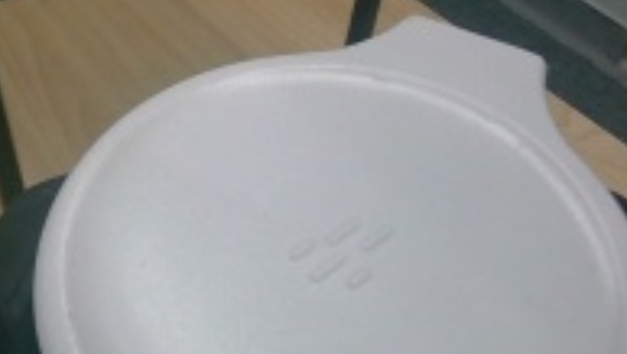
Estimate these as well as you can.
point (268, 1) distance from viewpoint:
508mm
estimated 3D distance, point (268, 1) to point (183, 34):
73mm
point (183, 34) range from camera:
469mm
